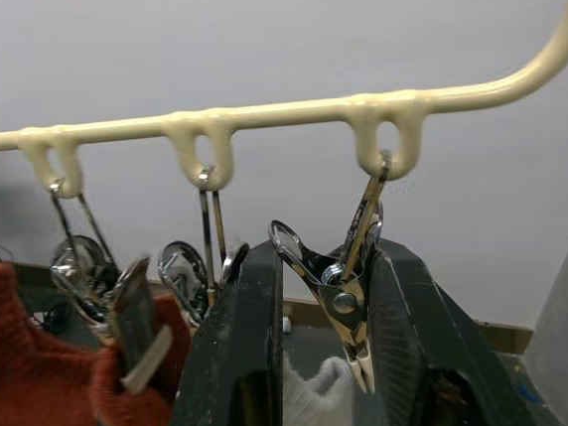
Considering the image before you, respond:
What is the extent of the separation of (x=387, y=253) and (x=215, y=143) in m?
0.047

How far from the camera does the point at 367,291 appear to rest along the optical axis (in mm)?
93

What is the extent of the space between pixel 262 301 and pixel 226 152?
0.040 m

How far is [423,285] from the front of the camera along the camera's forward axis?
7.4 centimetres

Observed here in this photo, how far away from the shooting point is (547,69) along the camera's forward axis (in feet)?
0.256

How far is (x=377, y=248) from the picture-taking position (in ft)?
0.291

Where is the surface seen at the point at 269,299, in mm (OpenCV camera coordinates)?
(-3, 16, 72)

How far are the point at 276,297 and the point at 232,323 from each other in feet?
0.033

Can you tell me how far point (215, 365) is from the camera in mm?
63

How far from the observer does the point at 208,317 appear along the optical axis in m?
0.073

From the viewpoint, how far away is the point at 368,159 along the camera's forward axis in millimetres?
88

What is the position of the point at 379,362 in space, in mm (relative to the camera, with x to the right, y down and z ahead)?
(20, 32, 81)

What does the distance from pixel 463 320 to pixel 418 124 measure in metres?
0.041

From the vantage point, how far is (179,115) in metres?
0.093

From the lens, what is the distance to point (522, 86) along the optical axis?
3.16 inches

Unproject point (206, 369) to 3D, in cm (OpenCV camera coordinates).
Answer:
(-1.3, 2.5, 6.3)
